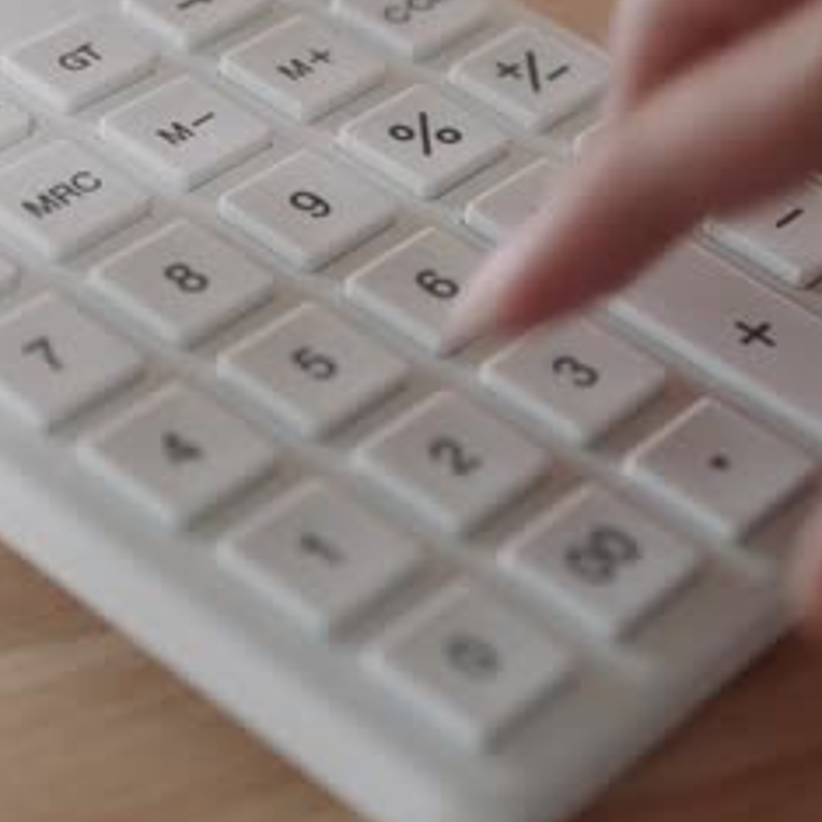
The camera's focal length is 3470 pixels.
How far away from the viewer does the number key at (x=470, y=666) sit?
Around 33.6 centimeters.
How wide is the number key at (x=470, y=666), for grasping purposes?
Around 1.4 centimeters.
At what distance from the camera does the calculator keypad at (x=358, y=320) appear?
Around 37.7 centimeters.
Estimate, in the real 3D scene, the distance from the calculator keypad at (x=358, y=320) to the number key at (x=470, y=666).
Around 5.4 centimeters.
